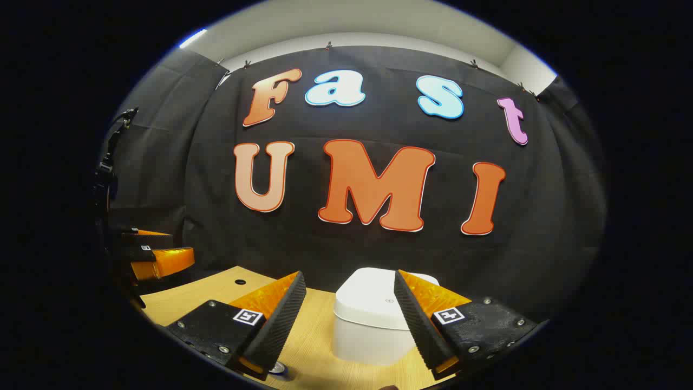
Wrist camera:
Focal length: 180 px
[request] The bin at (x=368, y=320) — depth? Answer in centimetres.
[reply] About 20.9 cm.
[request] How far from the camera would you say pixel (x=245, y=254) is? Answer in centimetres.
[reply] About 66.9 cm.
[request] How much distance lies between the bin at (x=368, y=320) and pixel (x=393, y=124), point to point? Answer in centimetres.
[reply] About 57.3 cm.
[request] Tell me how far into the scene pixel (x=367, y=144) sits, measured from the camera. Answer in centimetres.
[reply] About 50.7 cm.
[request] Measure pixel (x=245, y=254) to pixel (x=358, y=149), straight line. Answer in centimetres.
[reply] About 70.7 cm.
